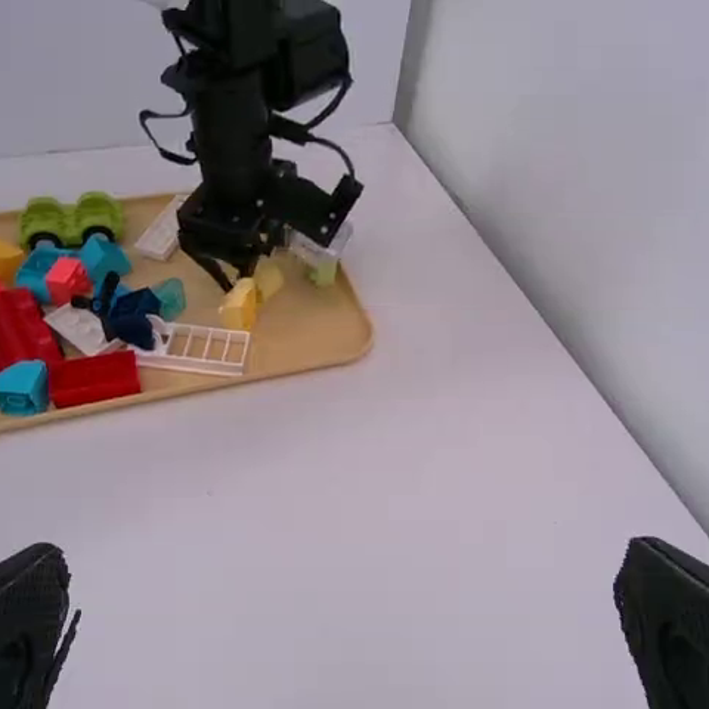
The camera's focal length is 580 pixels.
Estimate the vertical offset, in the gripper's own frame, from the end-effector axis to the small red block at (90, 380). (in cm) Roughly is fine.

13 centimeters down

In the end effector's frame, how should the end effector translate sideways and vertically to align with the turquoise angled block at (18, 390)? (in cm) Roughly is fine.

24 centimeters to the left, then 13 centimeters down

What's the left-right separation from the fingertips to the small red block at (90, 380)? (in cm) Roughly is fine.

19 centimeters to the left

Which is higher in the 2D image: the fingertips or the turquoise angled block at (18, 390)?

the turquoise angled block at (18, 390)

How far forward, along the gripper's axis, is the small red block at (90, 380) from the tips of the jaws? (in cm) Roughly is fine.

32 centimeters

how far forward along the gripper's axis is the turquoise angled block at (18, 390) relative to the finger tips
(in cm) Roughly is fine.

29 centimeters

